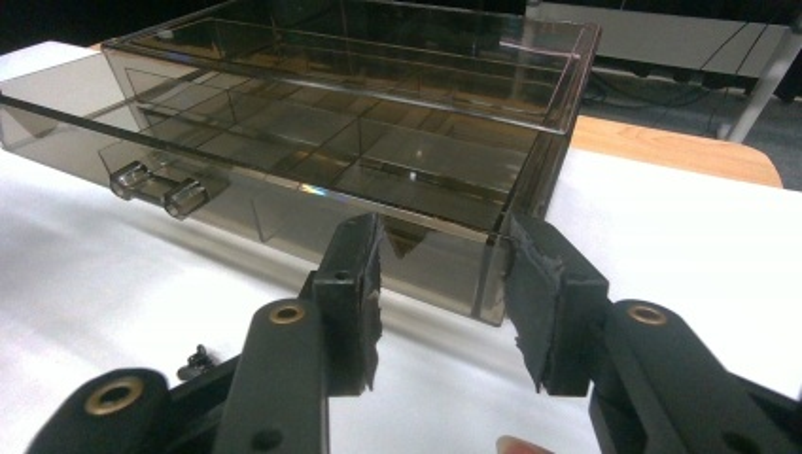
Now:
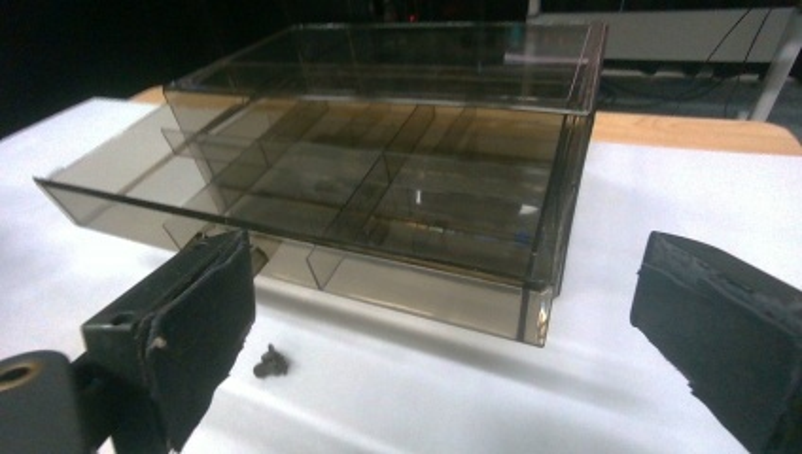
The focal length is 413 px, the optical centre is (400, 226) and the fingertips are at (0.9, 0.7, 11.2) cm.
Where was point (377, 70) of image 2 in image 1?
[368, 44]
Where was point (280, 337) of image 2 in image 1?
[215, 335]
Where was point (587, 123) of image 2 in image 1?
[563, 140]
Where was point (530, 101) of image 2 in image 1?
[512, 111]
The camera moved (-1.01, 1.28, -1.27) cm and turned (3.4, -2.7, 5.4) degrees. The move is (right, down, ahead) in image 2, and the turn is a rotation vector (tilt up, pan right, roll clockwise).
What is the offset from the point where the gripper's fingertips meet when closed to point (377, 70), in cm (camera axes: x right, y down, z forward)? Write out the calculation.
Match in image 1: (368, 44)
Lens distortion: small
Without the rotation = (368, 44) rotated by (-3.4, 2.7, -5.4) degrees = (373, 76)
Disparity in y = 76 - 70 = 6 px, too small to triangulate
Depth by eye: about 30.9 cm
Right of the camera = (x - centre x) * depth / focal length = (377 - 400) * 30.9 / 413 = -1.7 cm
Down from the camera = (y - centre y) * depth / focal length = (70 - 226) * 30.9 / 413 = -11.7 cm
From the fingertips = (right, down, depth) - fingertips = (-1.7, -11.7, 30.9) - (0.9, 0.7, 11.2) = (-2.6, -12.4, 19.7) cm
Is that point where the fingertips would close? no
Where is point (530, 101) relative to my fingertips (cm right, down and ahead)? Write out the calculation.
Match in image 1: (512, 111)
Lens distortion: small
Without the rotation = (512, 111) rotated by (-3.4, 2.7, -5.4) degrees = (521, 125)
Disparity in y = 125 - 101 = 24 px
Pixels from centre = 125 - 226 = -101 px
Depth = (focal length * move down - pixels from centre * move ahead) / disparity = (413 * 1.28 - (-101) * (-1.27)) / 24 = (528.64 - 128.27) / 24 = 400.37 / 24 = 16.7 cm
Right of the camera = (x - centre x) * depth / focal length = (530 - 400) * 16.7 / 413 = 5.3 cm
Down from the camera = (y - centre y) * depth / focal length = (101 - 226) * 16.7 / 413 = -5.1 cm
From the fingertips = (right, down, depth) - fingertips = (5.3, -5.1, 16.7) - (0.9, 0.7, 11.2) = (4.4, -5.8, 5.5) cm
Is that point where the fingertips would close? no
